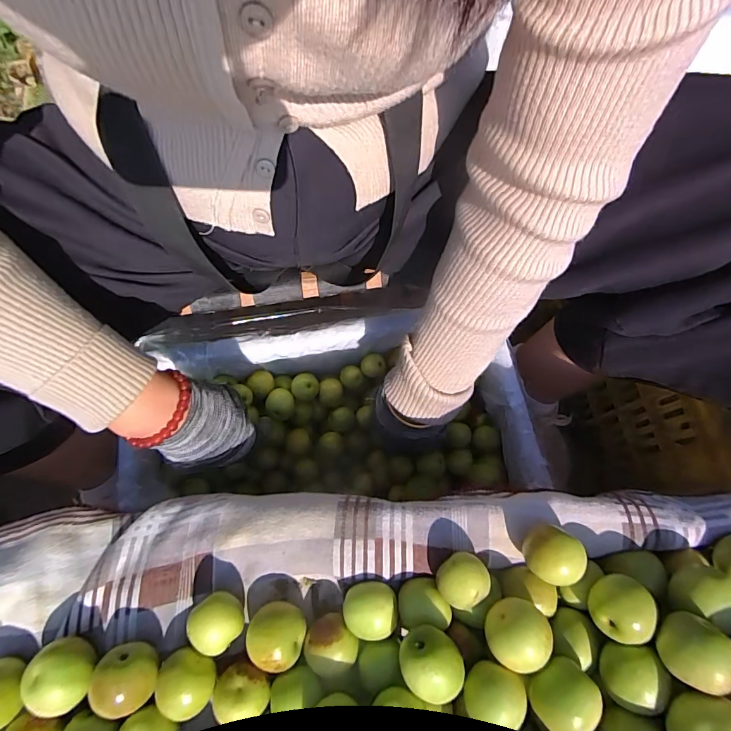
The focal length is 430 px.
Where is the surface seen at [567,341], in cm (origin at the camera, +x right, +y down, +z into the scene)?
(20.6, -2.4, 44.2)

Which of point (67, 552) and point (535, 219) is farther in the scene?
point (67, 552)

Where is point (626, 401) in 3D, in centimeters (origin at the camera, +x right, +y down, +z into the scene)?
(33.2, 4.6, 55.2)

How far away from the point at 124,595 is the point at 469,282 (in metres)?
0.303

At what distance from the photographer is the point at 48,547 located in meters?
0.290

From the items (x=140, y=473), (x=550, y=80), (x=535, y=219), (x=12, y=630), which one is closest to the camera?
(x=550, y=80)

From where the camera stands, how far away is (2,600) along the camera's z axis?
10.58 inches

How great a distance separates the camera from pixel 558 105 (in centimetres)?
19.5

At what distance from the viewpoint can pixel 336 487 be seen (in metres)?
0.555

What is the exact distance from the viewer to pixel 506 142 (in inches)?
8.94

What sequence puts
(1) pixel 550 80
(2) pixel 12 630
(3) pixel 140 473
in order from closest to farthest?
1. (1) pixel 550 80
2. (2) pixel 12 630
3. (3) pixel 140 473

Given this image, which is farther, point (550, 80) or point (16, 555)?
point (16, 555)

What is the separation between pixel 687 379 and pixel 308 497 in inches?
13.08

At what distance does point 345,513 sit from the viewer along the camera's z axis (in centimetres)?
28.3

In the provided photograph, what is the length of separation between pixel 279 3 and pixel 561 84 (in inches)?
4.78

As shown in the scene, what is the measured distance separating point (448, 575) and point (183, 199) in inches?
11.41

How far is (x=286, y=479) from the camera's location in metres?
0.547

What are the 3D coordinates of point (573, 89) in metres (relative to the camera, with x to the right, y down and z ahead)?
(0.090, -0.119, 0.188)

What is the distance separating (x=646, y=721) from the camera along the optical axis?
22.2cm

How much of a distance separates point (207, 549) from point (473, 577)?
0.173m

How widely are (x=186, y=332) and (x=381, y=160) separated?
329mm

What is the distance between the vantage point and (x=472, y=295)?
0.292 metres
